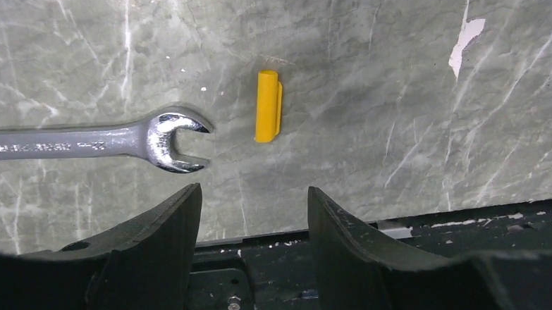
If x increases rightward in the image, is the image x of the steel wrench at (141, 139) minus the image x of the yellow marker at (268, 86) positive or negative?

negative

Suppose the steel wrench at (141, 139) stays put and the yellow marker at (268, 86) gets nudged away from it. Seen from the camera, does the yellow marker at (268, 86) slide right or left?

right

